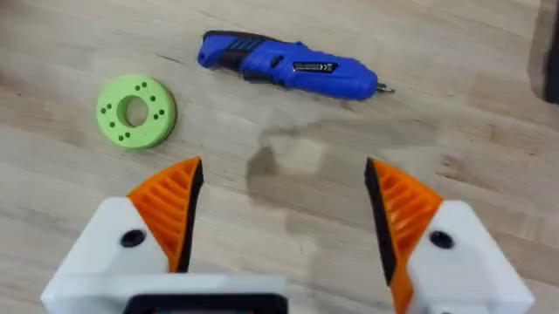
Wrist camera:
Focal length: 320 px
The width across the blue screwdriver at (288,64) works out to 2.1in.
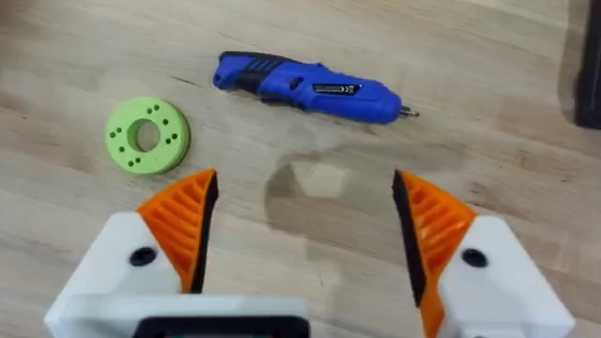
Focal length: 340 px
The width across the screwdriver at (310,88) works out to 2.0in.
